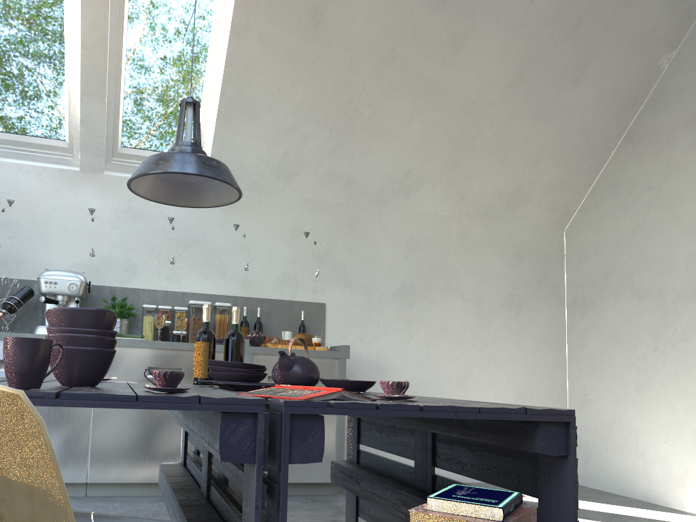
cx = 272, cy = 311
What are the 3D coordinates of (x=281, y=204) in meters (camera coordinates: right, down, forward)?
(0.06, -0.90, 4.99)

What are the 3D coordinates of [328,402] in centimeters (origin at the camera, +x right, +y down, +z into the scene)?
(12, 21, 138)

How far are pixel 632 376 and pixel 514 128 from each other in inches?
87.9

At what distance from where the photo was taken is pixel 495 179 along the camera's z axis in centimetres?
520

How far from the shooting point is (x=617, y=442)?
496 centimetres

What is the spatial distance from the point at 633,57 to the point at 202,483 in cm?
477

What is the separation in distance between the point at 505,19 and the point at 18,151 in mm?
3738

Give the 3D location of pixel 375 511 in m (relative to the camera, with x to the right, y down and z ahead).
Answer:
(0.43, 0.87, 2.58)

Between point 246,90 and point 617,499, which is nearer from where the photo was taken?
point 246,90

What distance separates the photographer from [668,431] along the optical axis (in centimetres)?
451

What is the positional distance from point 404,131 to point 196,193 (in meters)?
2.88

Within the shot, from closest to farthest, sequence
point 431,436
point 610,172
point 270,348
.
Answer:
point 431,436, point 270,348, point 610,172

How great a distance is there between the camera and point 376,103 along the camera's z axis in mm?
4576

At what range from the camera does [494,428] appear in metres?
1.66

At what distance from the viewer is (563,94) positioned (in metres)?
4.75

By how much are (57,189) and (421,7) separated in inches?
117

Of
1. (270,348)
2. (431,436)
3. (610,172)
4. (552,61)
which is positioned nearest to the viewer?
(431,436)

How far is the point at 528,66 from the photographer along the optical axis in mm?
4553

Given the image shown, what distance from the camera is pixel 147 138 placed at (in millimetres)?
4680

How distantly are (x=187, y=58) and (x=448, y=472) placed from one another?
155 inches

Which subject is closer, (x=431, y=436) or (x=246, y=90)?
(x=431, y=436)

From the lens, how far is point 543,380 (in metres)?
5.48
